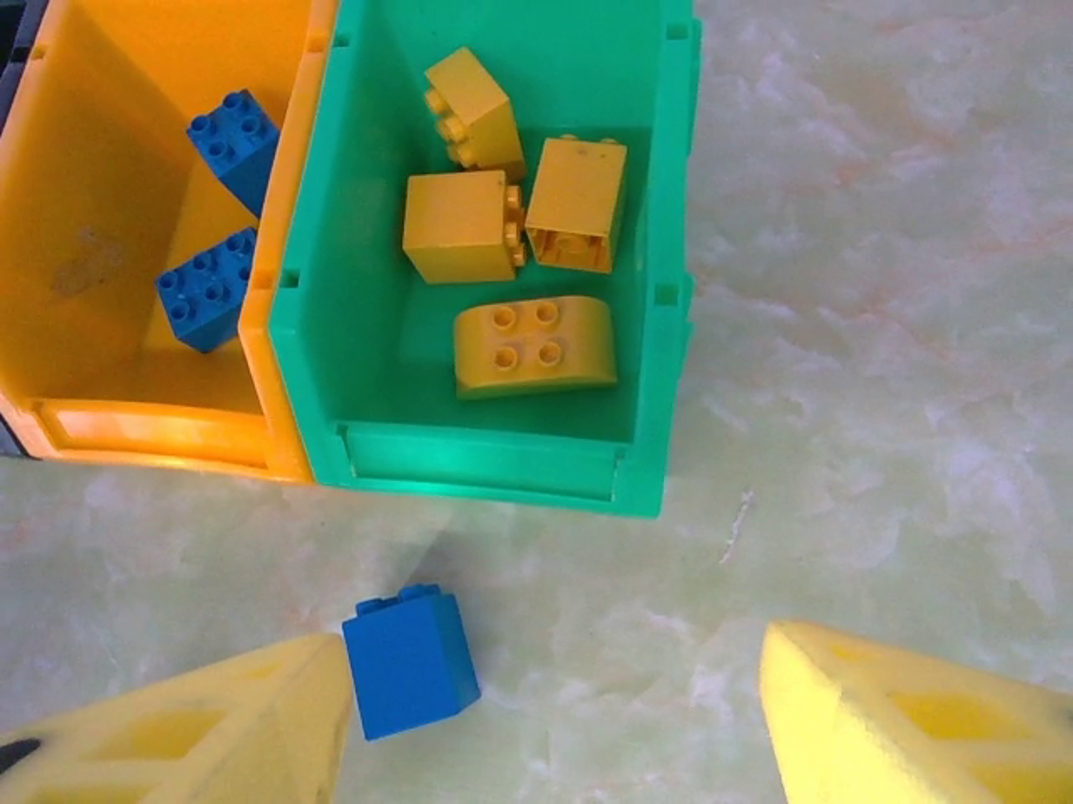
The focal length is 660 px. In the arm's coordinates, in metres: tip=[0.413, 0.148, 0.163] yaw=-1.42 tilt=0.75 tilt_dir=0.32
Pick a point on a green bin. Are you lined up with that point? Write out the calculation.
Green bin: at (587, 67)
Going straight down, the gripper lands at: (620, 627)
Error right in the image ≈ 0.003 m
Error up in the image ≈ 0.203 m
Image right, in the arm's axes = (cos(yaw), sin(yaw)) = (cos(-1.42), sin(-1.42)) = (0.150, -0.989)
Image up, in the arm's axes = (-sin(yaw), cos(yaw)) = (0.989, 0.150)
Move = error right * image right + error up * image up = 0.003 * (0.150, -0.989) + 0.203 * (0.989, 0.150) = (0.201, 0.027) m
Target = tip + move = (0.413, 0.148) + (0.201, 0.027) = (0.614, 0.175) m
Length of the move = sqrt(0.201^2 + 0.027^2) = 0.203 m
Lined up (within 0.02 m)? 0.203 >= 0.02, so no
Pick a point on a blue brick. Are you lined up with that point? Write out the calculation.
Blue brick: at (411, 665)
Going straight down, the gripper lands at: (620, 627)
Error right in the image ≈ -0.066 m
Error up in the image ≈ -0.009 m
Image right, in the arm's axes = (cos(yaw), sin(yaw)) = (cos(-1.42), sin(-1.42)) = (0.150, -0.989)
Image up, in the arm's axes = (-sin(yaw), cos(yaw)) = (0.989, 0.150)
Move = error right * image right + error up * image up = -0.066 * (0.150, -0.989) + (-0.009) * (0.989, 0.150) = (-0.019, 0.064) m
Target = tip + move = (0.413, 0.148) + (-0.019, 0.064) = (0.394, 0.212) m
Length of the move = sqrt((-0.019)^2 + 0.064^2) = 0.067 m
Lined up (within 0.02 m)? 0.067 >= 0.02, so no
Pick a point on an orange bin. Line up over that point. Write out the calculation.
Orange bin: at (109, 196)
Going straight down, the gripper lands at: (620, 627)
Error right in the image ≈ -0.196 m
Error up in the image ≈ 0.172 m
Image right, in the arm's axes = (cos(yaw), sin(yaw)) = (cos(-1.42), sin(-1.42)) = (0.150, -0.989)
Image up, in the arm's axes = (-sin(yaw), cos(yaw)) = (0.989, 0.150)
Move = error right * image right + error up * image up = -0.196 * (0.150, -0.989) + 0.172 * (0.989, 0.150) = (0.141, 0.220) m
Target = tip + move = (0.413, 0.148) + (0.141, 0.220) = (0.554, 0.368) m
Length of the move = sqrt(0.141^2 + 0.220^2) = 0.261 m
Lined up before moving (within 0.02 m)? 0.261 >= 0.02, so no
